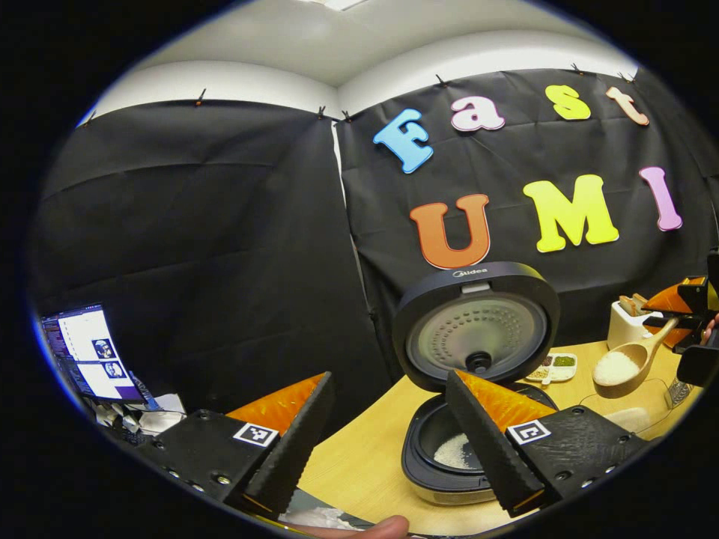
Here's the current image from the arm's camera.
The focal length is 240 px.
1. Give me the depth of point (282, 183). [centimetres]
84.5 centimetres
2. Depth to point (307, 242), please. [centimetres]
90.4 centimetres
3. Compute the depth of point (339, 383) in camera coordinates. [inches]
35.2 inches
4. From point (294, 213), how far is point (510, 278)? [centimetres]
82.8 centimetres
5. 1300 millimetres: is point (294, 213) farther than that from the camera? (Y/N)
N
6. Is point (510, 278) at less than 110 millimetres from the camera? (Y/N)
N
